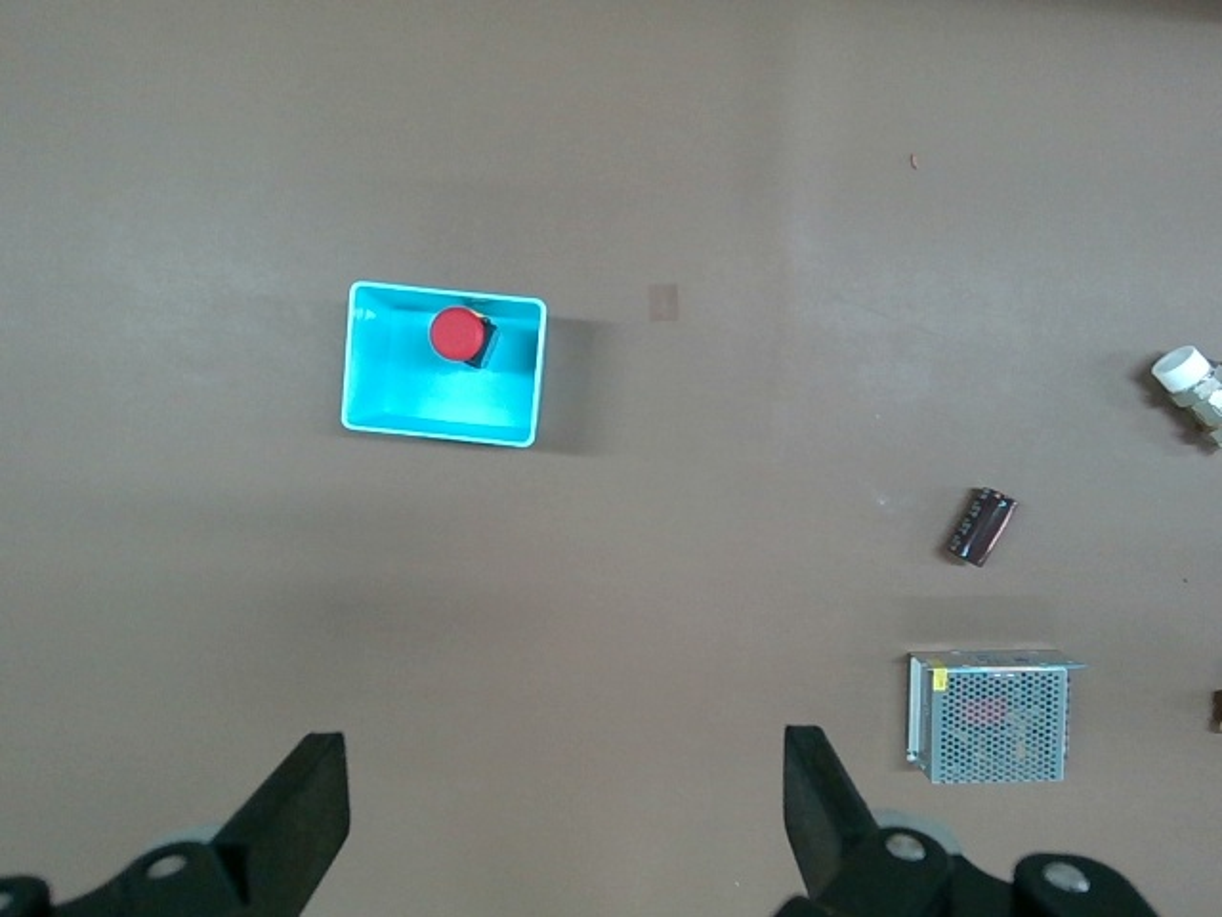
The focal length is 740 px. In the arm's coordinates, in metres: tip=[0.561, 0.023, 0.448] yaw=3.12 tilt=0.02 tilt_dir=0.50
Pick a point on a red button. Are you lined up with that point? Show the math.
Red button: pixel (455, 333)
Spot straight below the gripper: (617, 486)
Error right in the image: about -0.112 m
Error up in the image: about 0.123 m
Image right, in the arm's axes = (cos(yaw), sin(yaw)) = (cos(3.12), sin(3.12)) = (-1.000, 0.022)
Image up, in the arm's axes = (-sin(yaw), cos(yaw)) = (-0.022, -1.000)
Move = error right * image right + error up * image up = -0.112 * (-1.000, 0.022) + 0.123 * (-0.022, -1.000) = (0.109, -0.125) m
New position = tip + move = (0.561, 0.023) + (0.109, -0.125) = (0.670, -0.102) m
Distance to move = sqrt(0.109^2 + (-0.125)^2) = 0.166 m
Lined up (within 0.02 m)? 0.166 >= 0.02, so no
